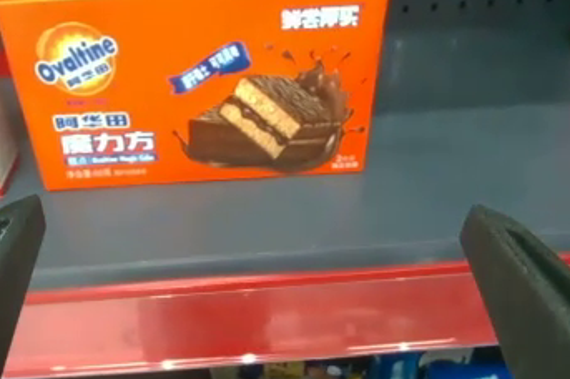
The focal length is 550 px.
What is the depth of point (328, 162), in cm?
29.5
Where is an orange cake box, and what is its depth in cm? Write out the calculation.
Location: (196, 70)
Opposite edges: (16, 86), (378, 63)
Size in pixels = √((378 - 16)² + (86 - 63)²) = 363 px
Actual size ≈ 17.3 cm
Distance from the camera = focal length · actual size / size in pixels = 550 · 17.3 / 363 = 26.2 cm
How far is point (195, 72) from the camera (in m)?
0.258
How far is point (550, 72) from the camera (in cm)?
39.1
